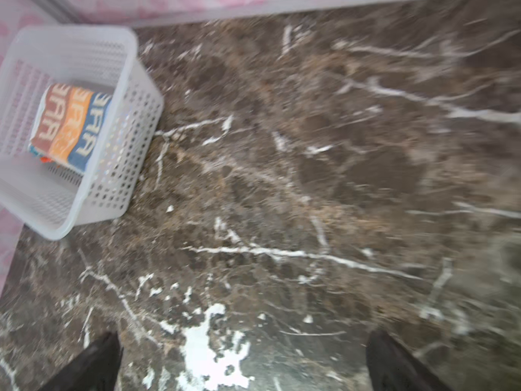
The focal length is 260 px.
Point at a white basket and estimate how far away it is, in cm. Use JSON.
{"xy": [87, 56], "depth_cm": 42.0}
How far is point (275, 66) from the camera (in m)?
0.344
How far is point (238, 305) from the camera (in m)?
0.307
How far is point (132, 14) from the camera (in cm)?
51.3
